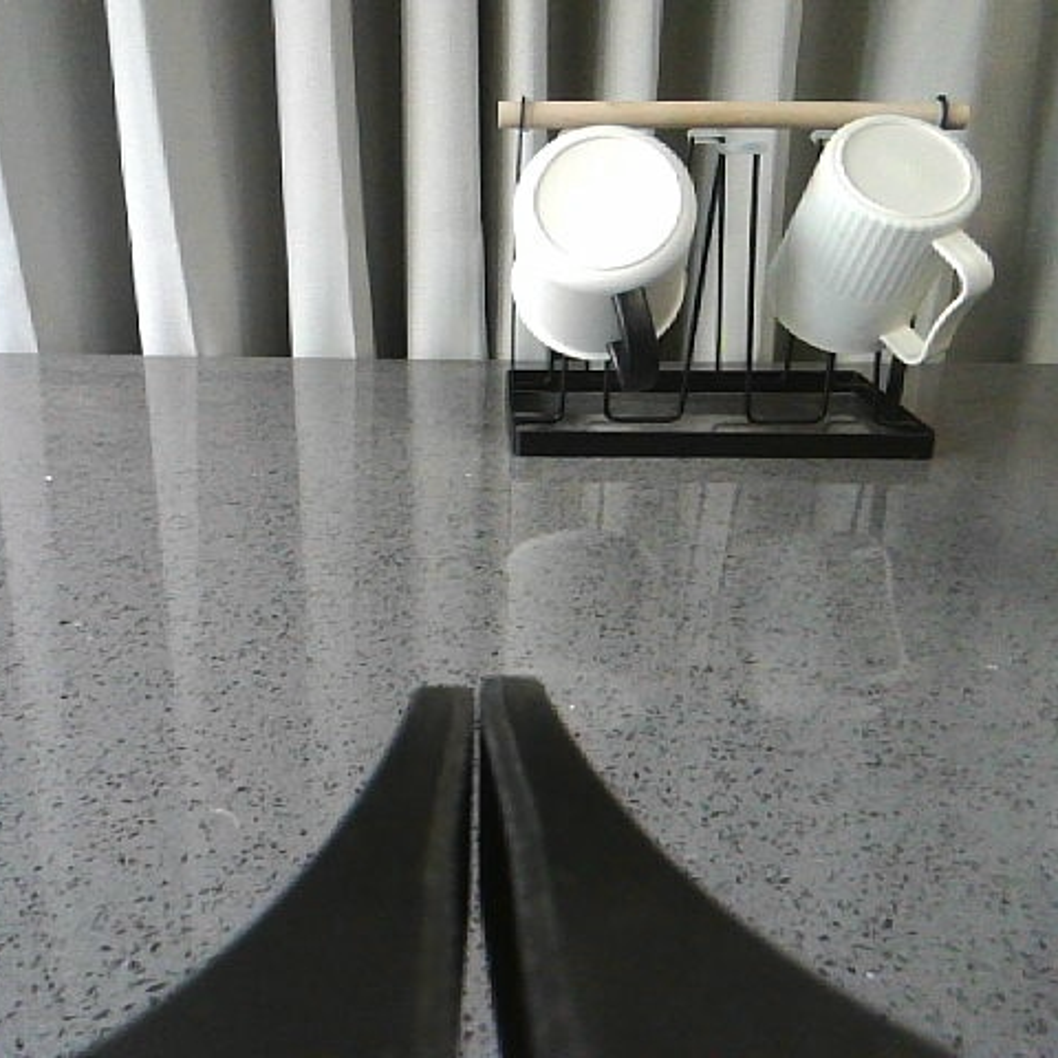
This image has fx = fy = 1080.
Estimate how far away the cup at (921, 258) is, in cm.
50.6
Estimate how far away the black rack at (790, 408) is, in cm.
60.0
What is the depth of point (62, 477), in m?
0.542
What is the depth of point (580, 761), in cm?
9.5
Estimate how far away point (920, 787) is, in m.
0.312
